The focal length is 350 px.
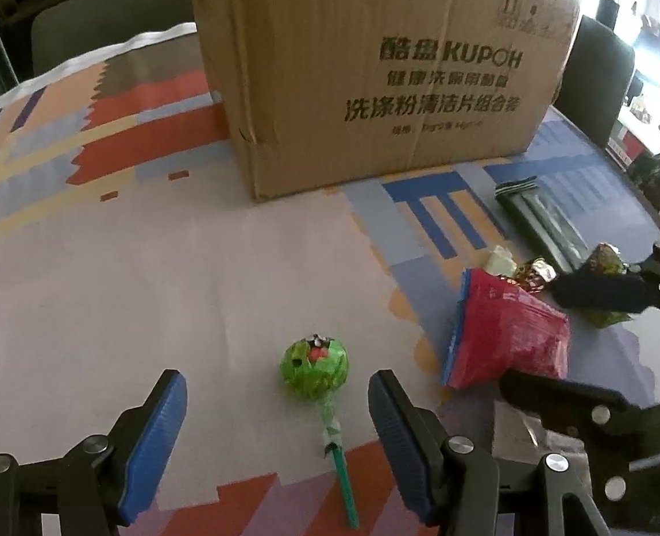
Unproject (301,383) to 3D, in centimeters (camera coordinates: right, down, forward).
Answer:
(-1.0, 4.2, 12.3)

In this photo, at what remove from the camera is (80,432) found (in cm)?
11.5

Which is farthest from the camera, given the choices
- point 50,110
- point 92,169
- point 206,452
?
point 50,110

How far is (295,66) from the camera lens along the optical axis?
133mm

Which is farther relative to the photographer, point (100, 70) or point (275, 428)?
point (100, 70)

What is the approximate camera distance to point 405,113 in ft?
0.584

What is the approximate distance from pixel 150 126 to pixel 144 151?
0.038m

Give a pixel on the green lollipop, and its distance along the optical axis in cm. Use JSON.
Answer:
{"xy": [315, 367], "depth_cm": 12.2}

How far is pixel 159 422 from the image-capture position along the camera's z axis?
0.082m

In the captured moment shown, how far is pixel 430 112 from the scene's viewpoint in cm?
18.3

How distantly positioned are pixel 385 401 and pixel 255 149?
127 mm

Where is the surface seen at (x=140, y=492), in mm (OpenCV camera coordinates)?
(-42, 52, 60)

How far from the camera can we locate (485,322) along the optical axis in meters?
0.139

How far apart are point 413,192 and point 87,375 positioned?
20.7 centimetres

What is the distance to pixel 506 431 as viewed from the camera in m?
0.118

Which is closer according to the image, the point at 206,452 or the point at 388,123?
the point at 206,452

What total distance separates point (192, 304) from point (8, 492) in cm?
12.2

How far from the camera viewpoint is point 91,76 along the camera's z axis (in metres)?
0.333

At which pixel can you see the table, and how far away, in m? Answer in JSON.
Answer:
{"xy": [64, 297], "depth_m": 0.152}
